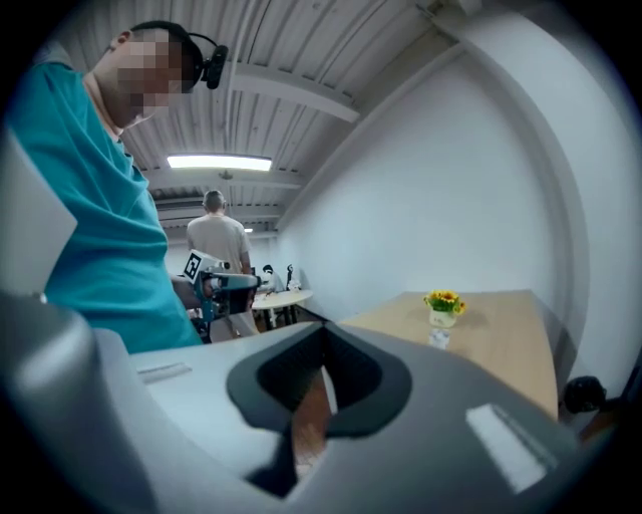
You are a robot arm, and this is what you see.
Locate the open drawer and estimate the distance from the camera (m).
I'd need a view that shows the open drawer, and this one doesn't.
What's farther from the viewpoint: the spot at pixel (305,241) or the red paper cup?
I don't see any red paper cup in this image.
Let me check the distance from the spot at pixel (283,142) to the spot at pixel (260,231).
Estimated: 3.70 m.
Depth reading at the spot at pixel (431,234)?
1.04 m, roughly.
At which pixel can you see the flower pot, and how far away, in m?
(442,306), 0.54 m
